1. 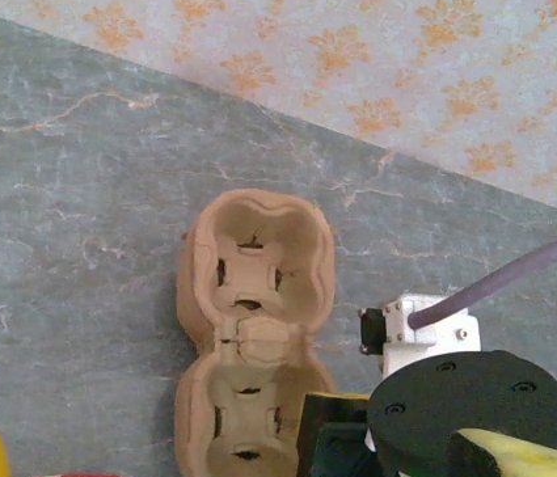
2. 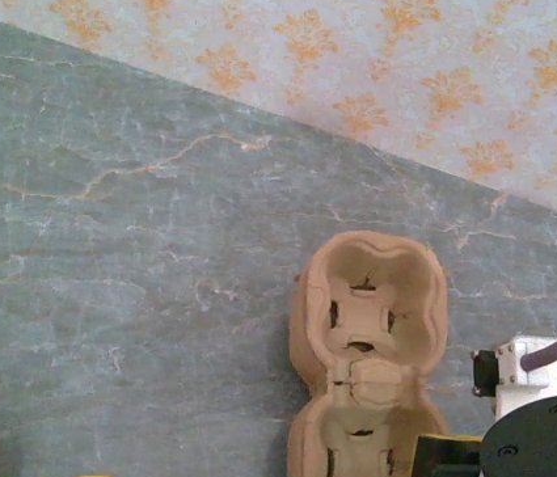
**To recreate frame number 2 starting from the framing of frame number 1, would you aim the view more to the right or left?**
left

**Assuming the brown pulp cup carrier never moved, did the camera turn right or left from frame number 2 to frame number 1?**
right

